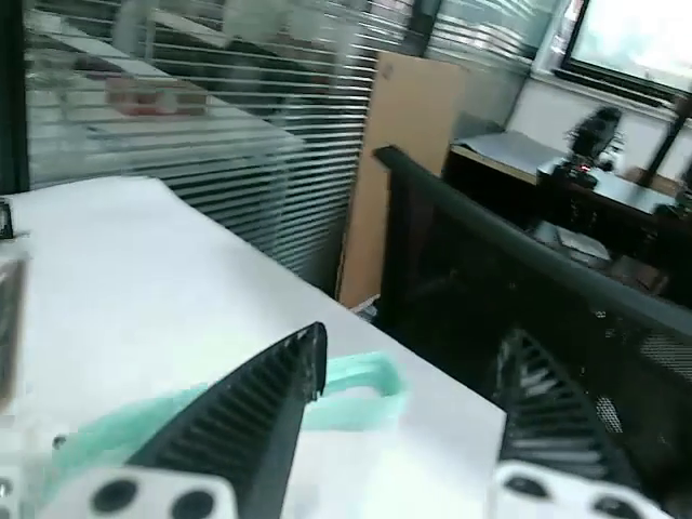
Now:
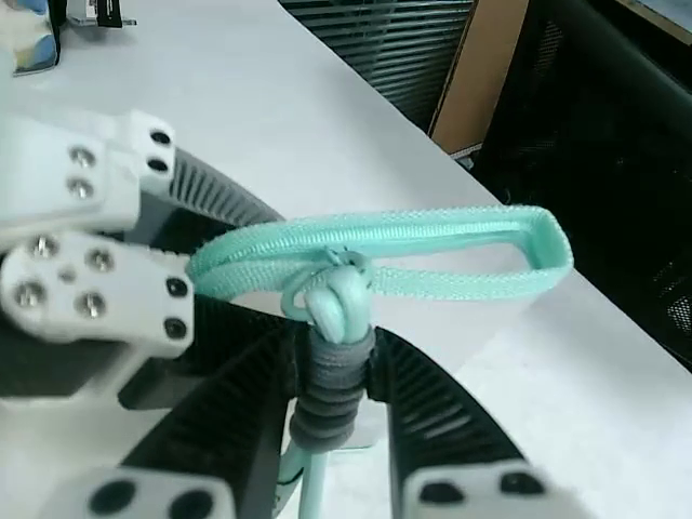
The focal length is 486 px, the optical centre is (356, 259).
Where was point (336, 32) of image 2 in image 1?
[236, 213]
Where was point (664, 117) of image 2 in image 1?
[512, 253]
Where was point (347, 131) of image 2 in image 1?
[249, 301]
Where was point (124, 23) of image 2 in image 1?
[18, 235]
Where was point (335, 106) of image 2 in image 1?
[235, 280]
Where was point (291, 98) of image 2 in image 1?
[191, 279]
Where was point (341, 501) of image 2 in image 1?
out of view
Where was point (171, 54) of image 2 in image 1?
[67, 256]
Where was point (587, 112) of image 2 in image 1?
[455, 256]
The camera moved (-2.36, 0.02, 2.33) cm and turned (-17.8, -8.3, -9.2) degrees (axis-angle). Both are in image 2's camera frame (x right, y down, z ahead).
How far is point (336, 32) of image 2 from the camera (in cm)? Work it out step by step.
Same point in image 1: (236, 213)
Lens distortion: small
Corrected for the turn = (236, 213) rotated by (17.8, 8.3, 9.2) degrees = (324, 40)
Parallax in x = 324 − 336 = -12 px
Pixels from centre = 324 − 356 = -32 px
Depth = (focal length × move right − pixels from centre × move ahead) ÷ parallax = (486 × (-2.36) − (-32) × 2.33) ÷ (-12) = (-1146.96 − (-74.56)) ÷ (-12) = -1072.4 ÷ (-12) = 89.4 cm
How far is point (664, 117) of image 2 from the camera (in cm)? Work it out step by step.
Same point in image 1: (512, 253)
Lens distortion: small
Corrected for the turn = (512, 253) rotated by (17.8, 8.3, 9.2) degrees = (616, 126)
Parallax in x = 616 − 664 = -48 px
Pixels from centre = 616 − 356 = 260 px
Depth = (focal length × move right − pixels from centre × move ahead) ÷ parallax = (486 × (-2.36) − 260 × 2.33) ÷ (-48) = (-1146.96 − 605.8) ÷ (-48) = -1752.76 ÷ (-48) = 36.5 cm
